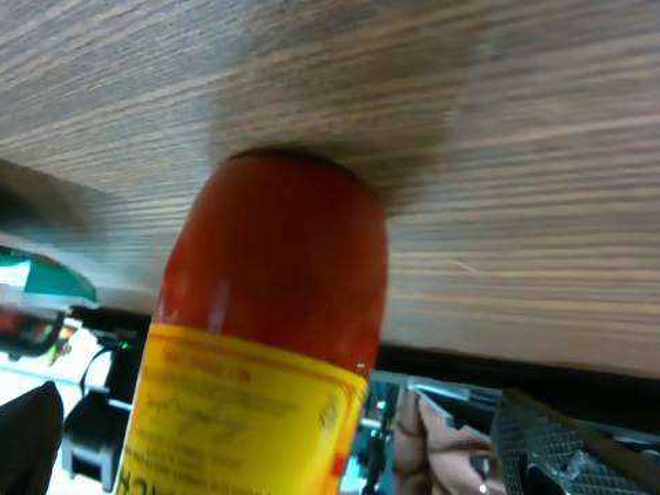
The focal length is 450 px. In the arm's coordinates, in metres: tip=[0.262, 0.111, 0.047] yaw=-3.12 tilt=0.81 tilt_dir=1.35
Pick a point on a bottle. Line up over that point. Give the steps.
Bottle: at (264, 332)
Spot straight below the gripper: (276, 410)
Gap right in the picture: about -0.006 m
Gap up in the picture: about 0.006 m
Picture right, in the arm's axes = (cos(yaw), sin(yaw)) = (cos(-3.12), sin(-3.12)) = (-1.000, -0.022)
Picture up, in the arm's axes = (-sin(yaw), cos(yaw)) = (0.022, -1.000)
Move = gap right * picture right + gap up * picture up = -0.006 * (-1.000, -0.022) + 0.006 * (0.022, -1.000) = (0.006, -0.006) m
New position = tip + move = (0.262, 0.111) + (0.006, -0.006) = (0.268, 0.105) m
Length of the move = sqrt(0.006^2 + (-0.006)^2) = 0.008 m
Lined up before moving (within 0.02 m)? 0.008 < 0.02, so yes
